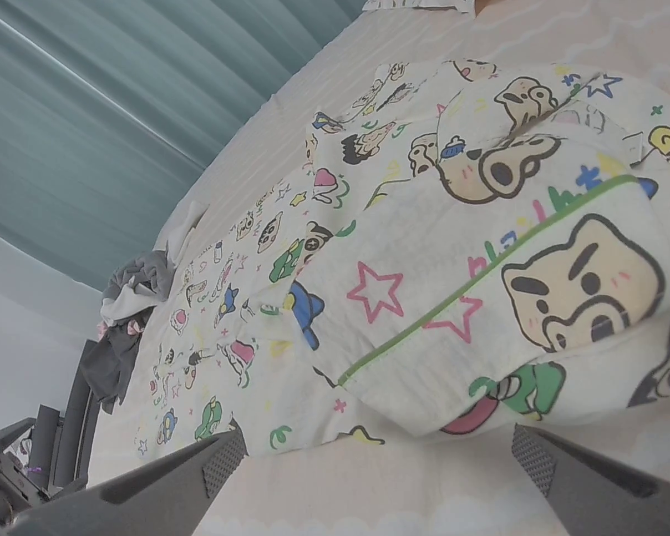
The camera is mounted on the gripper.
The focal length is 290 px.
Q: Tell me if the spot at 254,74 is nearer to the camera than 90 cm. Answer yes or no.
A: no
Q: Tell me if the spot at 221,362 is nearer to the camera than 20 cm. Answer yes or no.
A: no
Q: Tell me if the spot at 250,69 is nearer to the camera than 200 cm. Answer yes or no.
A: yes
